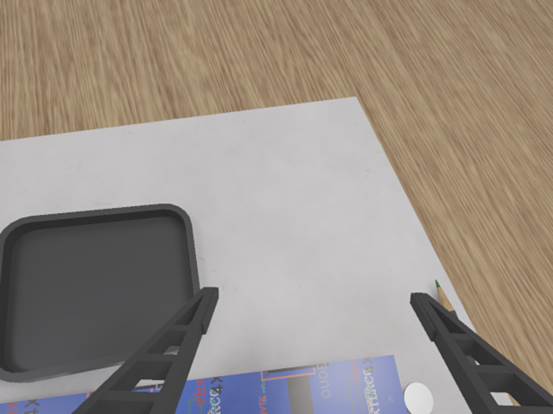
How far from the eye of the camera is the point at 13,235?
0.22 meters

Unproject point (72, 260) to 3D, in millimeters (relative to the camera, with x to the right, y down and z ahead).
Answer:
(-123, 32, 227)

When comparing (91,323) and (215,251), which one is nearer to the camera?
(91,323)

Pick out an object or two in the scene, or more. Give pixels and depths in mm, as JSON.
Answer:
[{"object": "tray", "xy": [91, 287], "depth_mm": 222}, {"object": "coin", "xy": [417, 398], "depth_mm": 232}]

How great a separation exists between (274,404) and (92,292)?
0.12 m

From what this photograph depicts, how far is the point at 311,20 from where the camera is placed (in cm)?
136.0

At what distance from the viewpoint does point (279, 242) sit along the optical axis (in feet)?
0.86

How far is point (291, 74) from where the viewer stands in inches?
47.97

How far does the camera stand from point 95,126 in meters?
0.99

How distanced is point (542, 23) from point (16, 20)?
202.9cm

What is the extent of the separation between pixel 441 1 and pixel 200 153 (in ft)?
5.63

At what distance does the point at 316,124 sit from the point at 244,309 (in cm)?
16.4

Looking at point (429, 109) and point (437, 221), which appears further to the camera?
point (429, 109)

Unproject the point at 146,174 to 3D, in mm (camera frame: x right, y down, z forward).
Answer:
(-91, -23, 265)

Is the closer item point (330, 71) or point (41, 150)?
point (41, 150)

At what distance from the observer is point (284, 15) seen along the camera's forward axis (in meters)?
1.34

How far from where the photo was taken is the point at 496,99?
1368 mm

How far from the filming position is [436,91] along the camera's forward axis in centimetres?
132.2
